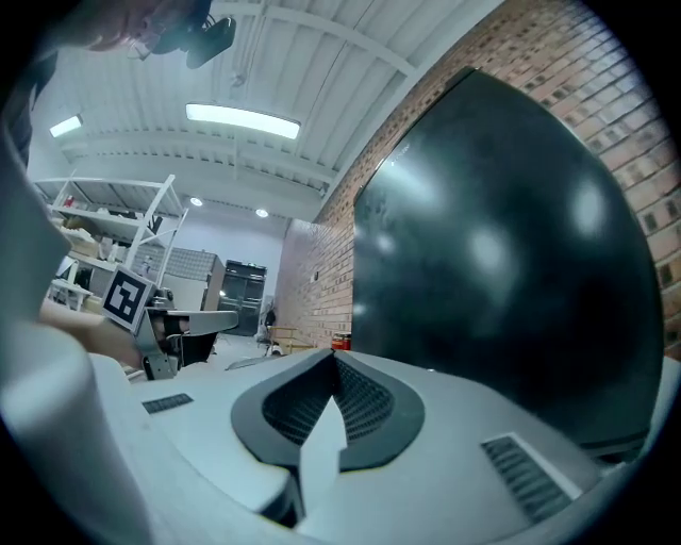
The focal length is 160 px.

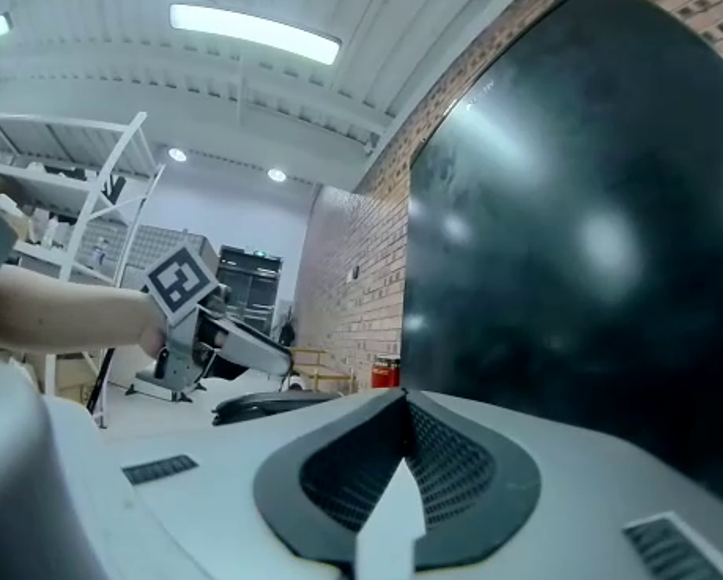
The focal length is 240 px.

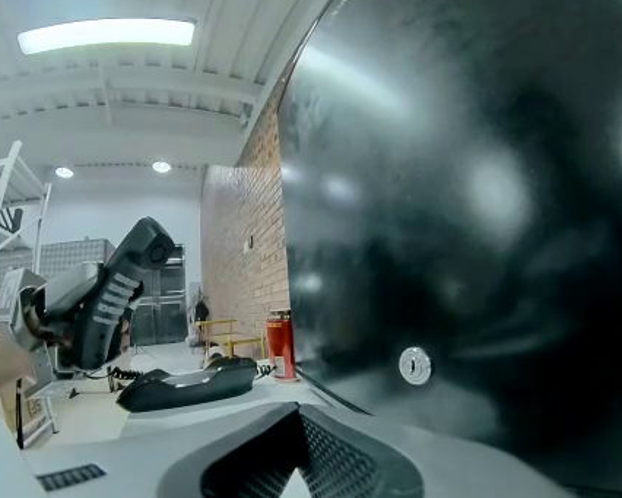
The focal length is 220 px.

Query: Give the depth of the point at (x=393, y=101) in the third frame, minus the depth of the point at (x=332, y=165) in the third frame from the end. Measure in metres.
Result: -1.87 m
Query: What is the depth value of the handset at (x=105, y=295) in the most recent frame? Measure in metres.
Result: Around 0.17 m
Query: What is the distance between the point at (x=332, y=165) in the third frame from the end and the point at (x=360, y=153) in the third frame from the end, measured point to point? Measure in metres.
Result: Around 0.74 m
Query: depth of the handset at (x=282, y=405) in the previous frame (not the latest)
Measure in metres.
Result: Around 0.28 m
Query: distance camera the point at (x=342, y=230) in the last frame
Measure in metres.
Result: Around 0.18 m
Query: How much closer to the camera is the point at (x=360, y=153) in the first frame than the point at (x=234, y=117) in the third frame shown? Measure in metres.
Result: 0.80 m
